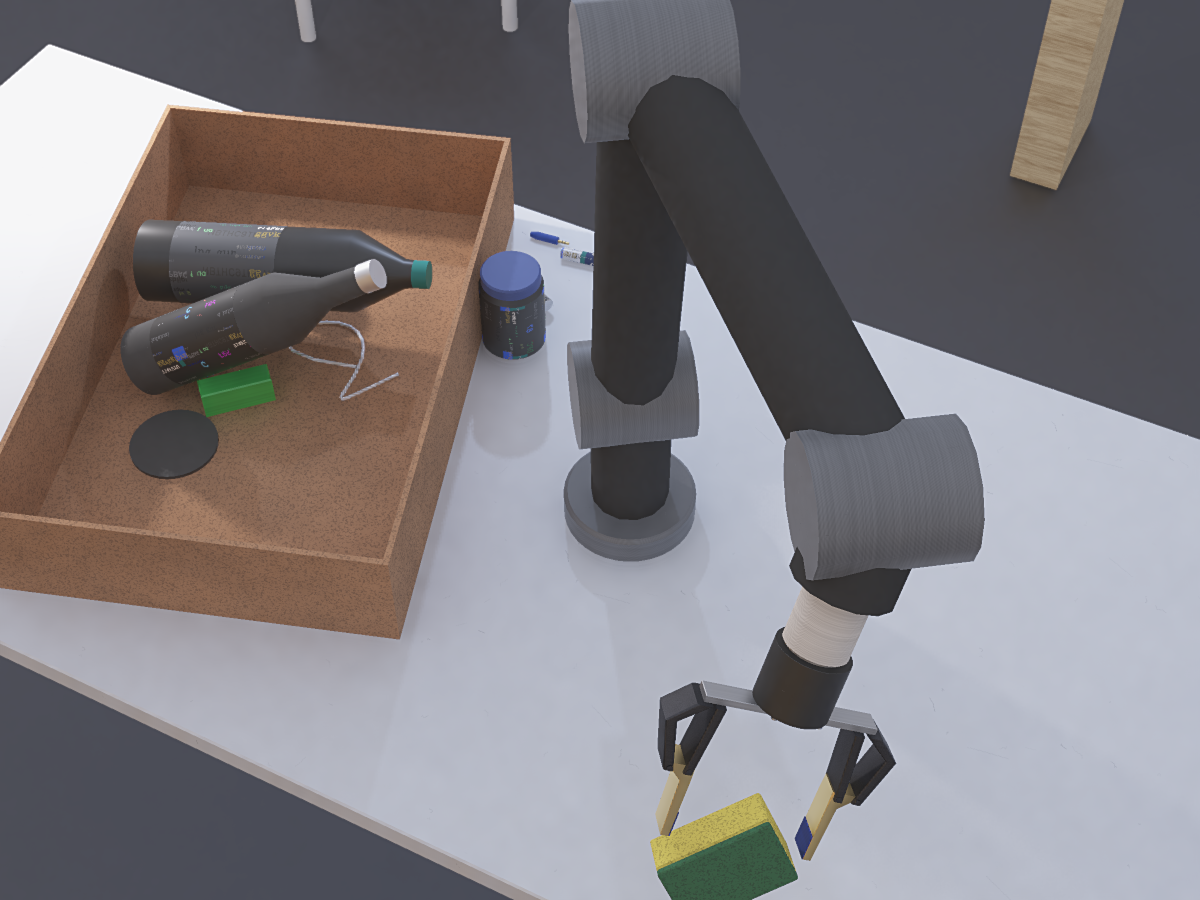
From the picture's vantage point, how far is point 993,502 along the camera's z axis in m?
1.747

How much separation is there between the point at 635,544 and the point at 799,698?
1.669 ft

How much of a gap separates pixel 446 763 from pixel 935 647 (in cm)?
47.5

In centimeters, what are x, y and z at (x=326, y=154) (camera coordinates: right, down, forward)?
(-31.6, -34.1, 198.3)

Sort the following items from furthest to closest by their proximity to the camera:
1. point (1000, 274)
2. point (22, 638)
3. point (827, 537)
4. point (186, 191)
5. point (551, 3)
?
point (551, 3), point (1000, 274), point (186, 191), point (22, 638), point (827, 537)

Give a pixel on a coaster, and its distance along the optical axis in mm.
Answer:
[173,444], 1788 mm

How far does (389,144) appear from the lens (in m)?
1.957

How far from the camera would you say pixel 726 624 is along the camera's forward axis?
65.02 inches

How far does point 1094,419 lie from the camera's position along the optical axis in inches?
71.63

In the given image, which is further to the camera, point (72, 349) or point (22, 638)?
point (72, 349)

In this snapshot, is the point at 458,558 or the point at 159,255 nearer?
the point at 458,558

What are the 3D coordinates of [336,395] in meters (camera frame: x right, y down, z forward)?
(-0.282, -0.058, 1.837)

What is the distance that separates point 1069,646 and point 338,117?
1887 millimetres

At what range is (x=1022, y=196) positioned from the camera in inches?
116.14

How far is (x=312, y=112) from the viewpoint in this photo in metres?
3.095

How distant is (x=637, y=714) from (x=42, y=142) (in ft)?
3.559

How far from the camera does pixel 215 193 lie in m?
2.045

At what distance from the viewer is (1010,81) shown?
3.152m
